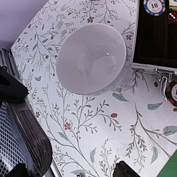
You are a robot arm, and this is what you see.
(1) Is the white bowl located at (91, 58) located at the right of the gripper, in this picture?
a) Yes
b) No
Solution: a) Yes
(2) With depth held fixed, what translation aligns the gripper with the deck located at (3, 143)?
a) left: 5 centimeters, up: 1 centimeter
b) right: 5 centimeters, up: 1 centimeter
Solution: a) left: 5 centimeters, up: 1 centimeter
(3) In the gripper's own frame, where vertically is the white bowl located at (91, 58) compared with the gripper's line of pointing?
a) up: 4 centimeters
b) down: 4 centimeters
Solution: a) up: 4 centimeters
(4) The deck located at (3, 143) — depth?
a) 10 centimeters
b) 5 centimeters
Solution: a) 10 centimeters
(5) How far does the hand have to reach forward to get level with the white bowl located at (91, 58)?
a) 12 centimeters
b) 19 centimeters
c) 8 centimeters
Solution: b) 19 centimeters
